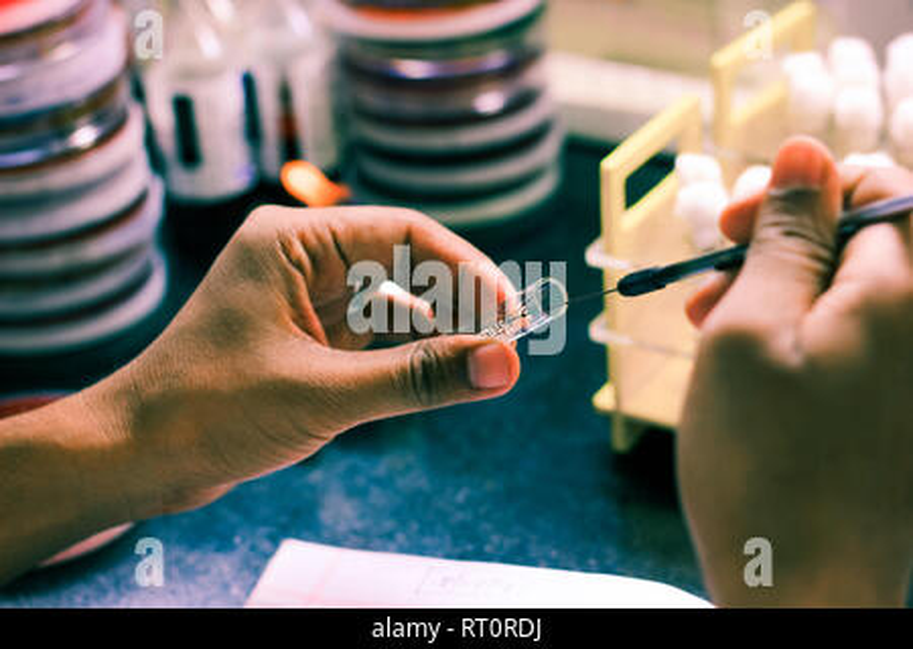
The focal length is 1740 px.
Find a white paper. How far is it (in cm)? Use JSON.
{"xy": [443, 585], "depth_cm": 73.9}
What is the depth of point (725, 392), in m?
0.557
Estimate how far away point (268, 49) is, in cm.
101.6
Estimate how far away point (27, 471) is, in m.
0.714
